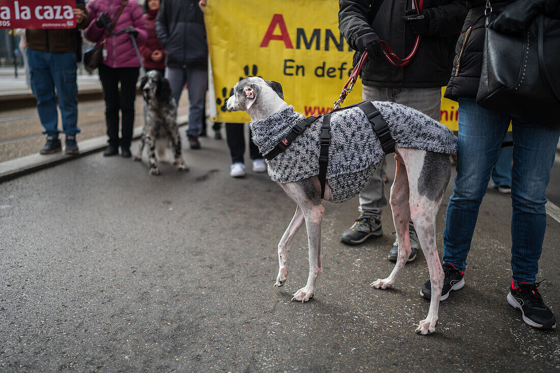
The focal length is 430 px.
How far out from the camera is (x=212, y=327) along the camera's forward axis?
2418 millimetres

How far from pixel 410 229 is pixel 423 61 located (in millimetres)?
1293

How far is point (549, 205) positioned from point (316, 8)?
134 inches

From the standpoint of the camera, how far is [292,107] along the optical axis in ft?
8.32

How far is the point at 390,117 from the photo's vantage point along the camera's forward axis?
2.38m

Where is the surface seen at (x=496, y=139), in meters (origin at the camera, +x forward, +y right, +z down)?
(2.46, 1.22, -0.26)

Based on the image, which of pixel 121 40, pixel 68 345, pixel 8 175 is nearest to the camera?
pixel 68 345

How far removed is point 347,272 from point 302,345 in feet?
3.14

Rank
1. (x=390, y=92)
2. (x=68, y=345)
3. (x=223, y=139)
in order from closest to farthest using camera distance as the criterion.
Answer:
1. (x=68, y=345)
2. (x=390, y=92)
3. (x=223, y=139)

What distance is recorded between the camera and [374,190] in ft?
12.1

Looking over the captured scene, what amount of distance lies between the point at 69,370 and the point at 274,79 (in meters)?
4.03

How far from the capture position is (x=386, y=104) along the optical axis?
2.45m

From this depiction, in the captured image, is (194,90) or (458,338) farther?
(194,90)

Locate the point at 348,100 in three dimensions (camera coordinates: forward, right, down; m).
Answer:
(5.04, 0.80, -1.00)

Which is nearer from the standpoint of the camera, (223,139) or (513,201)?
(513,201)

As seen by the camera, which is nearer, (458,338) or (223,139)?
(458,338)

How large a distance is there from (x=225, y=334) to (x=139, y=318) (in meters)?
0.54

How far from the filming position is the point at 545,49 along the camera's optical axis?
80.7 inches

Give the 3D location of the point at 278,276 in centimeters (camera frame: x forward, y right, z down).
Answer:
(279, -1, 58)

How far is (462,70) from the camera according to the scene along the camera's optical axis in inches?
95.6

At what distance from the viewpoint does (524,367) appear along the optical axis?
82.9 inches

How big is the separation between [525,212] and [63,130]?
6.03 meters

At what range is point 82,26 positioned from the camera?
233 inches
